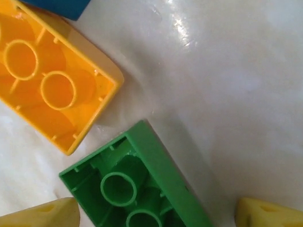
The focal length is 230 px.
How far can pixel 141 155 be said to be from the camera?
0.233 feet

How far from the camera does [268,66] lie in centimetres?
7.9

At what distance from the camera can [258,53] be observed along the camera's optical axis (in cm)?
7.9

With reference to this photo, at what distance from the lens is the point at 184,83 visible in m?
0.086

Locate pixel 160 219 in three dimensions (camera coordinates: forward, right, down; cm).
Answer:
(7.6, 0.3, 3.7)

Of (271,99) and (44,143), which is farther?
(44,143)

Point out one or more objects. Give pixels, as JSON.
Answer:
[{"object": "upturned orange-yellow brick", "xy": [42, 82]}, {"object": "upturned green brick", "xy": [145, 214]}]

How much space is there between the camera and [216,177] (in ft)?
0.297

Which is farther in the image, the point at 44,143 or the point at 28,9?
the point at 44,143

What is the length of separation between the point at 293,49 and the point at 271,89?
0.015m

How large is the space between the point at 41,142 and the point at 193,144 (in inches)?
2.74

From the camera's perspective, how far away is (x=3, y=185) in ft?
0.379

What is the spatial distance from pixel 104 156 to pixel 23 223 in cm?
3.4

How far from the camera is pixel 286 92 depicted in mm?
79

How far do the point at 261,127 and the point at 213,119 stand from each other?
1.8cm

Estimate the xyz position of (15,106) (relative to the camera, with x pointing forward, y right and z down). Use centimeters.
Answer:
(7.8, -4.6, -0.2)

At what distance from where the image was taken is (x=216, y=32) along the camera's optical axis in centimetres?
8.0
